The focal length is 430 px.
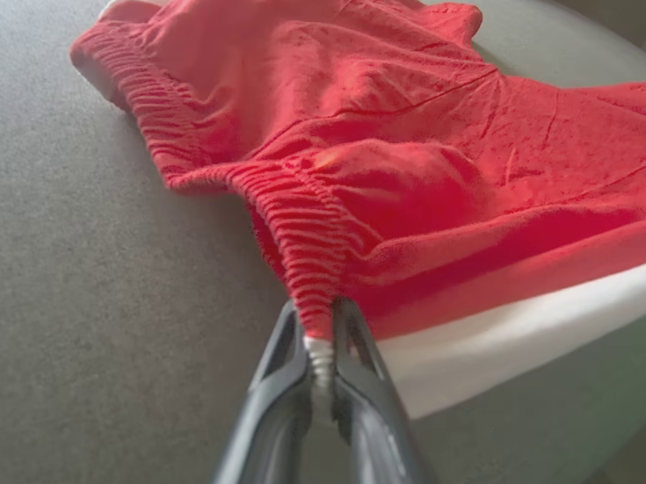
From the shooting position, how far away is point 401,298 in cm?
13.8

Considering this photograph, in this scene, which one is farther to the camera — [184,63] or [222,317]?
[184,63]

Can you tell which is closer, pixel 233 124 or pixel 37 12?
pixel 233 124

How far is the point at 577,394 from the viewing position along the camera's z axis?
195mm

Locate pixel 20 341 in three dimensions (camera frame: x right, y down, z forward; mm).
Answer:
(-97, 32, 135)

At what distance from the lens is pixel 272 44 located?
0.768 ft

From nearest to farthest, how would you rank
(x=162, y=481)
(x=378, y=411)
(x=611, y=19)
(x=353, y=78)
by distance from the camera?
(x=378, y=411) → (x=162, y=481) → (x=353, y=78) → (x=611, y=19)

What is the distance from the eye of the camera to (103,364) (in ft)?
0.455

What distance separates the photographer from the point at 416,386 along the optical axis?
0.374ft

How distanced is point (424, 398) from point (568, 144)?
0.607 ft

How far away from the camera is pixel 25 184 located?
0.168 meters

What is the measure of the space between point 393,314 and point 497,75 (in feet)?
0.660

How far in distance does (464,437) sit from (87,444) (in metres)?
0.136

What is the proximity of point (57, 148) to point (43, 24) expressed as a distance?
0.115 m

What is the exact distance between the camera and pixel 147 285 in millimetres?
157

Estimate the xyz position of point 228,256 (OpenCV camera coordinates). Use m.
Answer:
(-0.038, 0.006, 0.173)

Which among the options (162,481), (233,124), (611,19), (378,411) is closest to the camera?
(378,411)

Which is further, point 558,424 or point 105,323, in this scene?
point 558,424

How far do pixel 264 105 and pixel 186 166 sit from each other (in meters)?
0.054

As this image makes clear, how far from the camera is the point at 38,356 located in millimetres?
134

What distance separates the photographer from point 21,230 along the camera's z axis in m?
0.155

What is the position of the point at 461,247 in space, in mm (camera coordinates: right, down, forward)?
(47, 2, 147)

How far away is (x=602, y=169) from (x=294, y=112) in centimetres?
16.1
